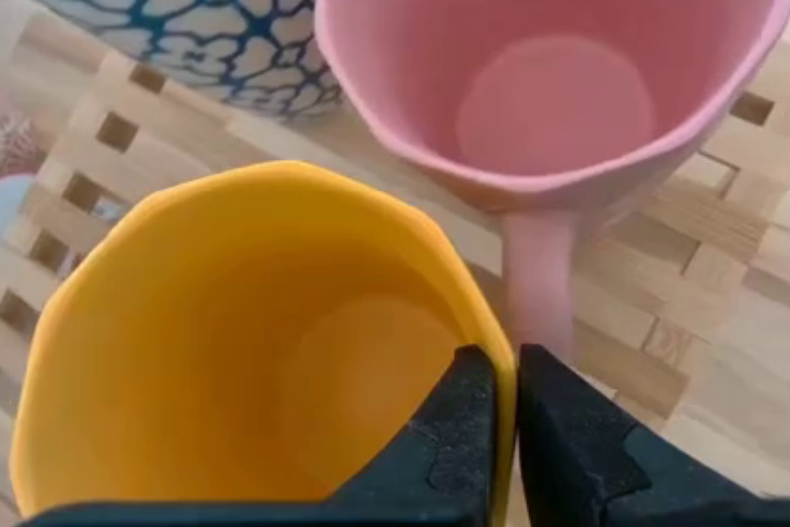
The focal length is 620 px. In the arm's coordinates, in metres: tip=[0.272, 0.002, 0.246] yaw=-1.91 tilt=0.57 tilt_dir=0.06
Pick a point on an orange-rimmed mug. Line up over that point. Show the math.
Orange-rimmed mug: pixel (256, 325)
Where the gripper would land: (576, 366)
Offset right in the picture ≈ -0.068 m
Offset up in the picture ≈ 0.010 m
Picture right, in the arm's axes = (cos(yaw), sin(yaw)) = (cos(-1.91), sin(-1.91)) = (-0.333, -0.943)
Picture up, in the arm's axes = (-sin(yaw), cos(yaw)) = (0.943, -0.333)
Move = offset right × picture right + offset up × picture up = -0.068 × (-0.333, -0.943) + 0.010 × (0.943, -0.333) = (0.032, 0.061) m
New position = tip + move = (0.272, 0.002) + (0.032, 0.061) = (0.304, 0.063) m
Distance to move = √(0.032² + 0.061²) = 0.069 m
Lined up to begin with (within 0.02 m)? 0.069 ≥ 0.02, so no
